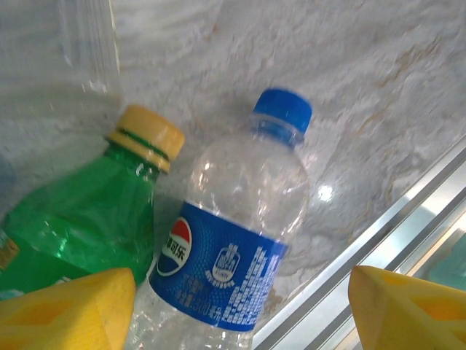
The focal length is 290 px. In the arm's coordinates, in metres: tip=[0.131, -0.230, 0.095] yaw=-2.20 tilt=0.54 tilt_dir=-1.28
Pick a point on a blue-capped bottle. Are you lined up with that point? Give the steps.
Blue-capped bottle: pixel (240, 219)
Spot straight below the gripper: (219, 259)
Offset right in the picture ≈ 0.009 m
Offset up in the picture ≈ 0.016 m
Picture right, in the arm's axes = (cos(yaw), sin(yaw)) = (cos(-2.20), sin(-2.20)) = (-0.589, -0.808)
Picture up, in the arm's axes = (-sin(yaw), cos(yaw)) = (0.808, -0.589)
Move = offset right * picture right + offset up * picture up = 0.009 * (-0.589, -0.808) + 0.016 * (0.808, -0.589) = (0.008, -0.017) m
Target = tip + move = (0.131, -0.230) + (0.008, -0.017) = (0.139, -0.247) m
Length of the move = sqrt(0.008^2 + (-0.017)^2) = 0.019 m
Lined up (within 0.02 m)? 0.019 < 0.02, so yes
